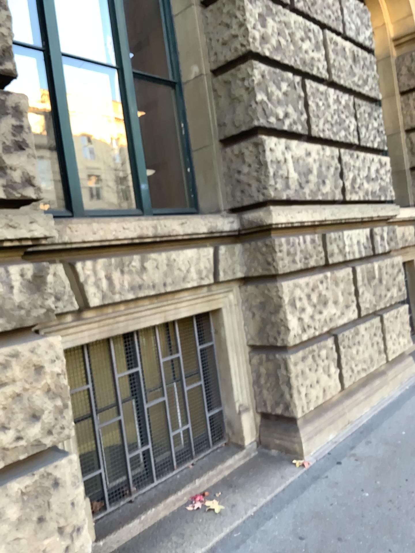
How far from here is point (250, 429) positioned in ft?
10.8

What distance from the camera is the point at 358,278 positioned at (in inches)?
159

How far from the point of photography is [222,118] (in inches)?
132

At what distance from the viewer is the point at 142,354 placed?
114 inches

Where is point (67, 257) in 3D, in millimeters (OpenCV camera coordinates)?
(-705, -68, 2340)

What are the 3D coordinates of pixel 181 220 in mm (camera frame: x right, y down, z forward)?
(-159, -319, 2945)

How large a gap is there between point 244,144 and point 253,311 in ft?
3.91

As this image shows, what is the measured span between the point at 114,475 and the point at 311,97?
10.2ft

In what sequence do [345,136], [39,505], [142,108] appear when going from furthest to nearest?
[142,108], [345,136], [39,505]

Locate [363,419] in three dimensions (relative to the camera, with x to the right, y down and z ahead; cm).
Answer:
(127, 120, 375)

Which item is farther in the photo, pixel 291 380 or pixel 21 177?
pixel 291 380

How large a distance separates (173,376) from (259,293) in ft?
2.80

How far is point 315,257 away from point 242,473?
1659mm

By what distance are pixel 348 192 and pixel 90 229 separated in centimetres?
249

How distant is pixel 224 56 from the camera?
10.9 ft

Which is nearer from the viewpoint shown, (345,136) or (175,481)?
(175,481)

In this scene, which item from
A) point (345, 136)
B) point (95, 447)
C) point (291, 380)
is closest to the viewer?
point (95, 447)

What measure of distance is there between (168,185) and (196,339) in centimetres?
192

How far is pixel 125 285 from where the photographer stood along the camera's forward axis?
2.62 meters

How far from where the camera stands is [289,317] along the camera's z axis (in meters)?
3.30

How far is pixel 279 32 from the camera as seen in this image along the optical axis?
11.3ft

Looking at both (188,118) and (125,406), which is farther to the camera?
(188,118)

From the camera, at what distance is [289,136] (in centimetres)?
343
